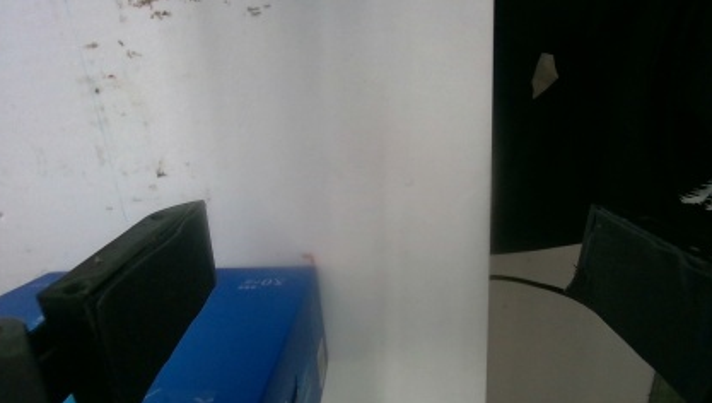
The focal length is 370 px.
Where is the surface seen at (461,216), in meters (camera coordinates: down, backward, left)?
(0.011, -0.288, -0.082)

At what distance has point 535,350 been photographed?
1.055 m

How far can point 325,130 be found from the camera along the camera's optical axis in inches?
10.90

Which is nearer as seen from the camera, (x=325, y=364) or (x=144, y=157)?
(x=144, y=157)

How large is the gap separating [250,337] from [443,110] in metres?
0.199

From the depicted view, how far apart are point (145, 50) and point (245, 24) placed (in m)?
0.077

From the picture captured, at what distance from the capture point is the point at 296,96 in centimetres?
27.1

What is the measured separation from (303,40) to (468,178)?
0.157 metres

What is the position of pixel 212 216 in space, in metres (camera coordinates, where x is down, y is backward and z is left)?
(0.012, -0.301, 0.117)

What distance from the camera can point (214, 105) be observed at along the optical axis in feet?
0.909

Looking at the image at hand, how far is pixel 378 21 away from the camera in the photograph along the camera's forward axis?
10.00 inches

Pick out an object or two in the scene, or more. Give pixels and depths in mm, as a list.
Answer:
- blue box (241,337): 220 mm

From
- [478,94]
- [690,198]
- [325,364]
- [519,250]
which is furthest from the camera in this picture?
[519,250]

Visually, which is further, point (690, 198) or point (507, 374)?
point (507, 374)

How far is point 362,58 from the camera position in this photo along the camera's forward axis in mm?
261

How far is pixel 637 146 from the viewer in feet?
1.238

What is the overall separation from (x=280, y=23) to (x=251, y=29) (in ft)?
0.070

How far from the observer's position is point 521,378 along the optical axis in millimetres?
1077
